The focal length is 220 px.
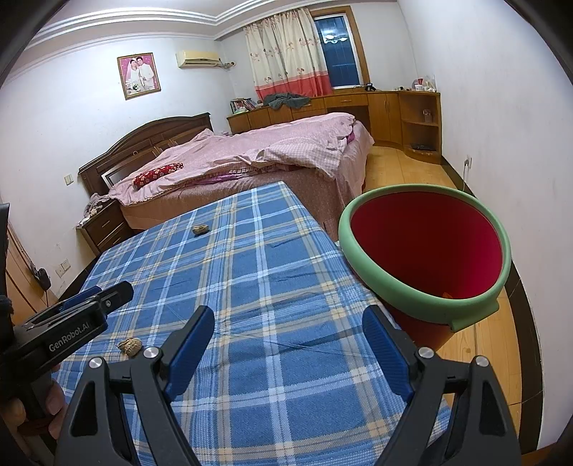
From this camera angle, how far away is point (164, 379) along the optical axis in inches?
2.43

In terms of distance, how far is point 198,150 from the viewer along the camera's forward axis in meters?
2.106

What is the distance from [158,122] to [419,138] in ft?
10.264

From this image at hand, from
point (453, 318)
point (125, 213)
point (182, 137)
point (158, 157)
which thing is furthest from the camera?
point (182, 137)

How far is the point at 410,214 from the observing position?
0.337m

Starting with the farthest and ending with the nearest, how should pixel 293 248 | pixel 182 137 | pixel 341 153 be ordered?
pixel 182 137 > pixel 341 153 > pixel 293 248

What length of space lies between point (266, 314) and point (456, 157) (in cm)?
200.9

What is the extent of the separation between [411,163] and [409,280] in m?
2.115

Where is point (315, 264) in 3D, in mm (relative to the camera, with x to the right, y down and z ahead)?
(34, 18, 258)

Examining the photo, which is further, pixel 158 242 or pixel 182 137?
pixel 182 137

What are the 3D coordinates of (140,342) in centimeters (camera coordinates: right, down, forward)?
(-17.5, 11.0, 20.3)

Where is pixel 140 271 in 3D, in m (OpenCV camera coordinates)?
(-0.275, 0.040, 0.345)

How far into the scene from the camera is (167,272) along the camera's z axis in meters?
0.320

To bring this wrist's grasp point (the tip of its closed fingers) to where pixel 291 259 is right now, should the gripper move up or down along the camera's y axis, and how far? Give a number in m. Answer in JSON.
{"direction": "up", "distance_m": 0.024}

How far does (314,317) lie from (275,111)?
11.221 feet

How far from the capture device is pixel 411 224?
1.134ft

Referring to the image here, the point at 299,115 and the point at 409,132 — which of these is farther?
the point at 299,115

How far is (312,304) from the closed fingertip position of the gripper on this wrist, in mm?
89

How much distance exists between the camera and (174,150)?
2.007 meters

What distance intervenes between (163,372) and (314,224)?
0.293 m

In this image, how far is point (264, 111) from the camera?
2919 mm

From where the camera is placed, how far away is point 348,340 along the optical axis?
0.562 feet

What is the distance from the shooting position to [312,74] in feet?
8.229

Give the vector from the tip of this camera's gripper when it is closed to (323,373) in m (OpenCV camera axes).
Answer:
(0.028, 0.062, 0.024)

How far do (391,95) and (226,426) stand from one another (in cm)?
305.7

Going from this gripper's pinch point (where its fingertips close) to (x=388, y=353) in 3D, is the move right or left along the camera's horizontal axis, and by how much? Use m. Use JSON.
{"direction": "right", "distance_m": 0.042}

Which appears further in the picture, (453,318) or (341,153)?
(341,153)
